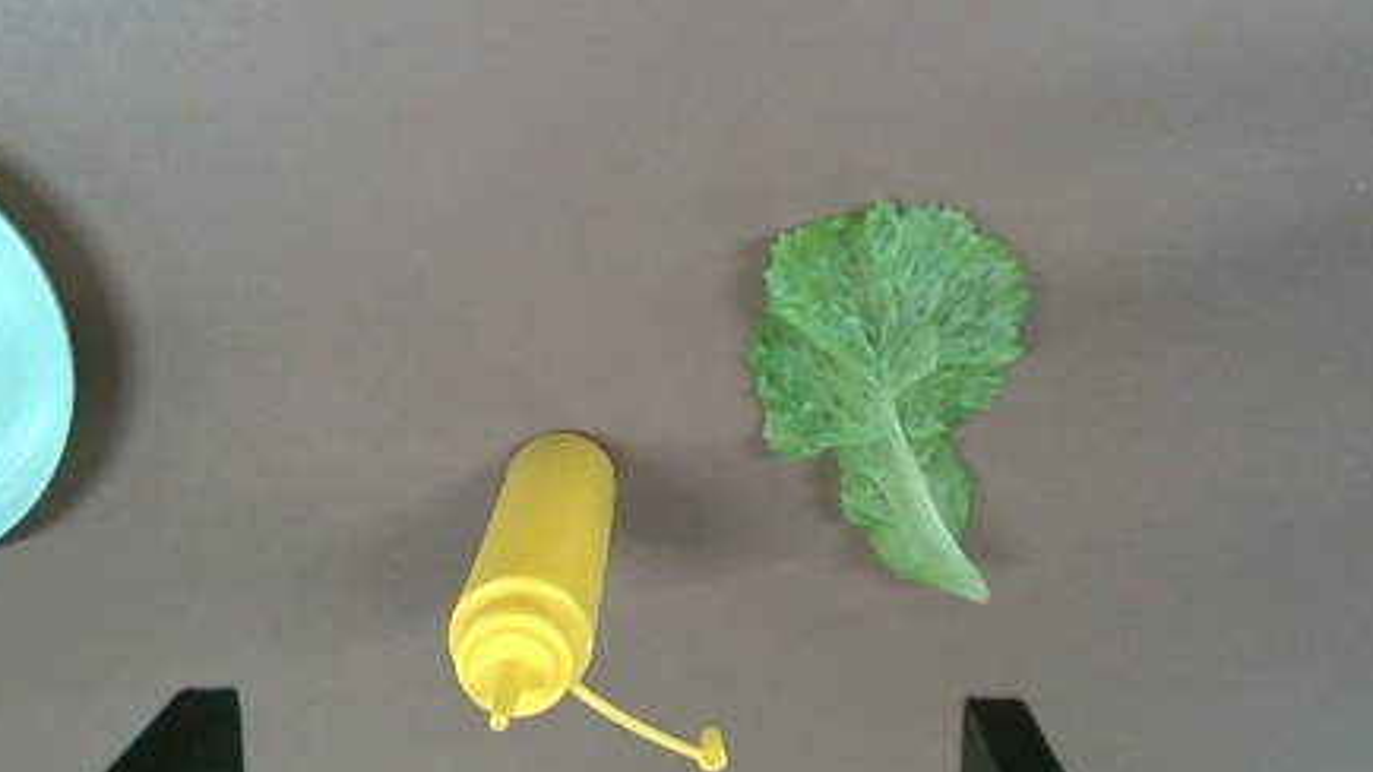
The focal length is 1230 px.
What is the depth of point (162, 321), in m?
0.515
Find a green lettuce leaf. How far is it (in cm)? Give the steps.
Position in the image: (887, 340)
Edges: (860, 525), (908, 206)
Apparent span = √((908 − 860)² + (525 − 206)²) = 323 px
True span ≈ 13.6 cm
Depth = focal length × true span ÷ apparent span = 1230 × 13.6 ÷ 323 = 51.8 cm
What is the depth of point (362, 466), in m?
0.532
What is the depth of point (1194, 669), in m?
0.560
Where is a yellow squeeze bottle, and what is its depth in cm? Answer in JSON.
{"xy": [520, 631], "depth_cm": 38.7}
